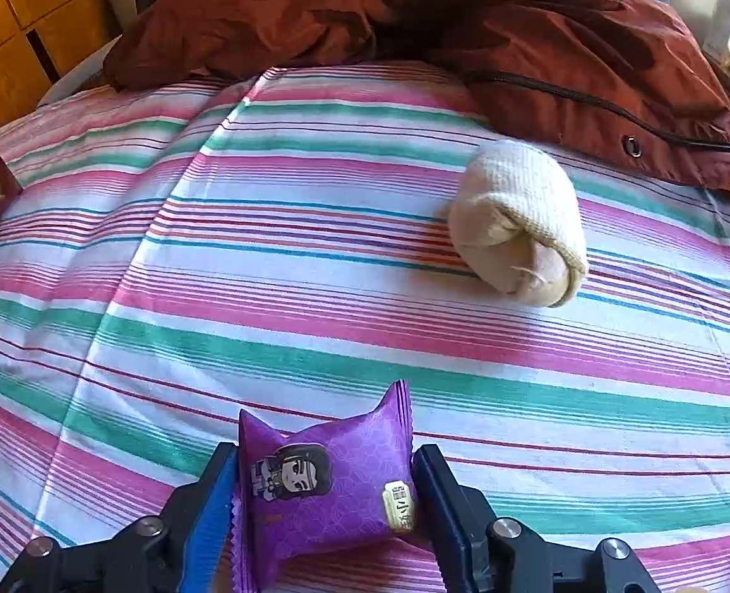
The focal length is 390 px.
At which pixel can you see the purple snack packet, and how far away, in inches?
x=328, y=484, 3.6 inches
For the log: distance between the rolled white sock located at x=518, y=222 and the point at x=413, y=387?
Straight line: 2.8 inches.
